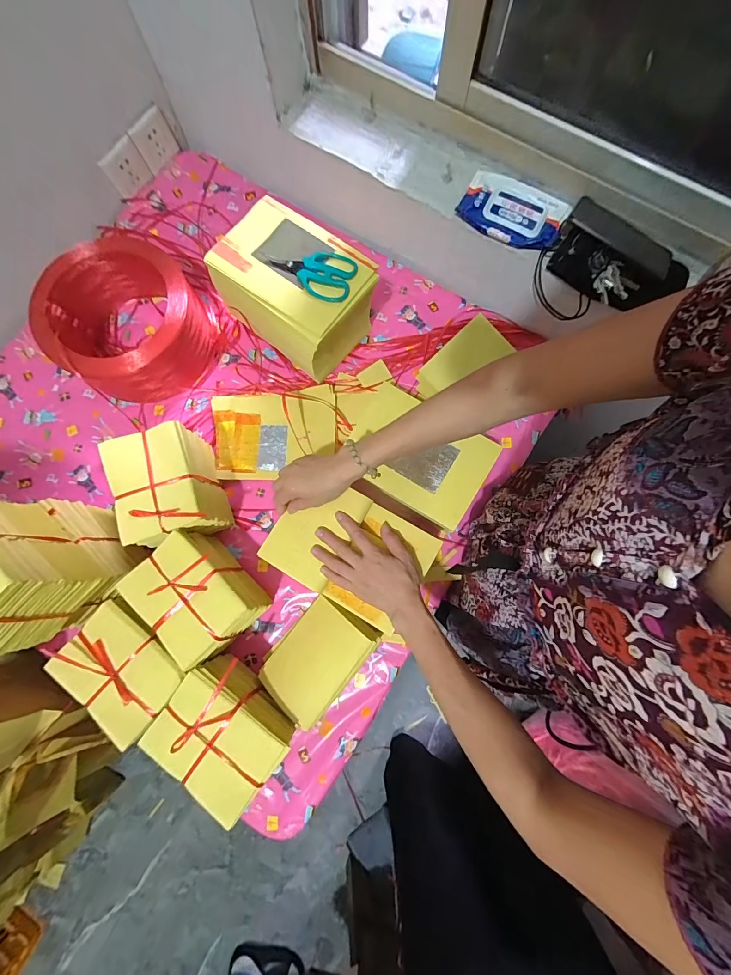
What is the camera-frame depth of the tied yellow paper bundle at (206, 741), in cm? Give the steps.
Edge pixels: (175, 691), (268, 780)
Physical size across the view ≈ 18.9 cm
Size in pixels = √((268 − 175)² + (780 − 691)²) = 129 px
Focal length ≈ 360 px
Distance from the camera = focal length × physical size ÷ size in pixels = 360 × 18.9 ÷ 129 = 52.7 cm
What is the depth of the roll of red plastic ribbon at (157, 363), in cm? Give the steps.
Edge pixels: (74, 248), (166, 399)
Physical size across the view ≈ 33.2 cm
Size in pixels = √((166 − 74)² + (399 − 248)²) = 177 px
Distance from the camera = focal length × physical size ÷ size in pixels = 360 × 33.2 ÷ 177 = 67.5 cm
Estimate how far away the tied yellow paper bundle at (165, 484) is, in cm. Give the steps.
Edge pixels: (128, 434), (157, 546)
Physical size across the view ≈ 19.4 cm
Size in pixels = √((157 − 128)² + (546 − 434)²) = 116 px
Distance from the camera = focal length × physical size ÷ size in pixels = 360 × 19.4 ÷ 116 = 60.2 cm
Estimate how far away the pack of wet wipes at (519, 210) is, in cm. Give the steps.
Edge pixels: (466, 190), (558, 233)
Physical size across the view ≈ 17.0 cm
Size in pixels = √((558 − 466)² + (233 − 190)²) = 102 px
Distance from the camera = focal length × physical size ÷ size in pixels = 360 × 17.0 ÷ 102 = 60.0 cm
